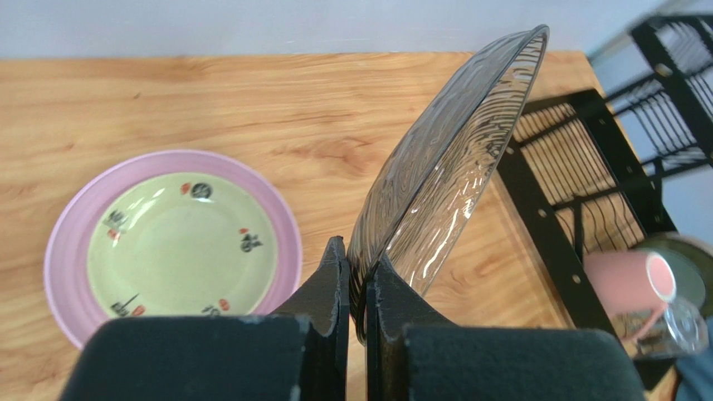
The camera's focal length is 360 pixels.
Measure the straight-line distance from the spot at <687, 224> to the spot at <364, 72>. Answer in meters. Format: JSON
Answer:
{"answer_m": 0.776}
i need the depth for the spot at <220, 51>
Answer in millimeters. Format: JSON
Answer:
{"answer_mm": 414}
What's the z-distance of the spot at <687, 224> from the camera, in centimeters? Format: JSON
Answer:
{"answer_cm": 76.6}
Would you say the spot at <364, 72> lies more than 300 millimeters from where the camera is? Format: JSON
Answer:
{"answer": true}
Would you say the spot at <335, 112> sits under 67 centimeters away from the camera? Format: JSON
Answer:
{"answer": true}
